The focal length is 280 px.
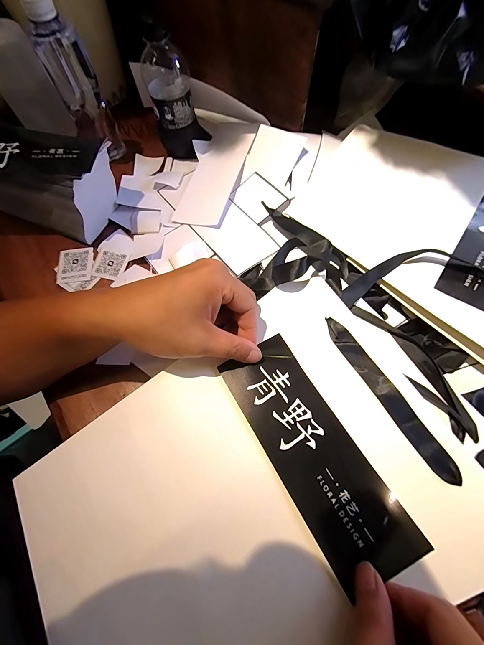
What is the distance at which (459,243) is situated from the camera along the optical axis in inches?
13.00

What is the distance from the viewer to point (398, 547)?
19.9 cm

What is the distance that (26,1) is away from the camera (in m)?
0.301

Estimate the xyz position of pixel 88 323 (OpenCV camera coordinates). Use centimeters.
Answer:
(-12.2, 0.1, 22.1)

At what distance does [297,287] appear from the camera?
0.299 meters

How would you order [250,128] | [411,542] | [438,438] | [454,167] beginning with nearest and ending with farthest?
[411,542]
[438,438]
[454,167]
[250,128]

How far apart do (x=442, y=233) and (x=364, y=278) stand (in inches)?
5.02

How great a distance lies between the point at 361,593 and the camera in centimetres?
18.6

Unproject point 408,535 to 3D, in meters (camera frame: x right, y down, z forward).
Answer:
(0.120, 0.153, 0.200)

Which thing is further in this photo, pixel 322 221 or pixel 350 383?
pixel 322 221

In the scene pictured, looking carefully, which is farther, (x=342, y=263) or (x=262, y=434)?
(x=342, y=263)

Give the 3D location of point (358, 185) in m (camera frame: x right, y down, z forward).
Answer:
(0.159, -0.187, 0.378)

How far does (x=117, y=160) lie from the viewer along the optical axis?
45.9cm

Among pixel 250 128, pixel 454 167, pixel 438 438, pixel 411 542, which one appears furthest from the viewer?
pixel 250 128

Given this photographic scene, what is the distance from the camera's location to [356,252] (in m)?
0.342

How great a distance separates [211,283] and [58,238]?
30.5 cm

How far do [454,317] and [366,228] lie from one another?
0.480 feet

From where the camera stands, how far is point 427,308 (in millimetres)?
303

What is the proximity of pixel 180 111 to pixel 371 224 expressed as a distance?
0.306 m

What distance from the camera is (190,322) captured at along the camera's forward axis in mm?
218

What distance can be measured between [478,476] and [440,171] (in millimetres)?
374

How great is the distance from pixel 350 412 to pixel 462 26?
0.469 meters
